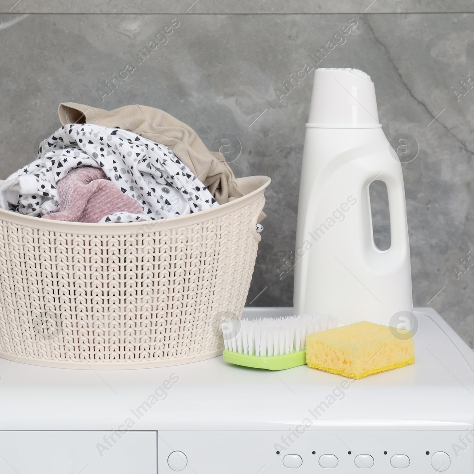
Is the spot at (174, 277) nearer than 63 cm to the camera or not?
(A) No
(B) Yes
(A)
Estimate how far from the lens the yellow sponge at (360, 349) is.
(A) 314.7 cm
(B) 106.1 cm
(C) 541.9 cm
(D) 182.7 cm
(B)
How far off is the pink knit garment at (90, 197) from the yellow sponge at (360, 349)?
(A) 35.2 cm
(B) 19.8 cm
(A)
